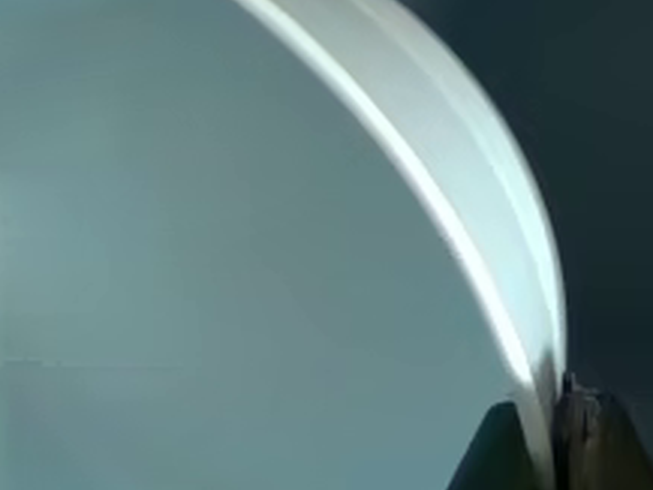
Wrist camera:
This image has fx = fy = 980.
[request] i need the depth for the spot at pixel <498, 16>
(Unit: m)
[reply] 0.247
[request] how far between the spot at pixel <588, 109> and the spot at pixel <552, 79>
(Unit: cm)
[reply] 1.3
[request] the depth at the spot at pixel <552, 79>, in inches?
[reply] 9.9
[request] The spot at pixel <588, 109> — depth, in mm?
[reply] 250
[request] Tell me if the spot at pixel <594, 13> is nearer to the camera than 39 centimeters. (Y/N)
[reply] Y.
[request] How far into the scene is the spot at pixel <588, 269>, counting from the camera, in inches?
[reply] 10.5
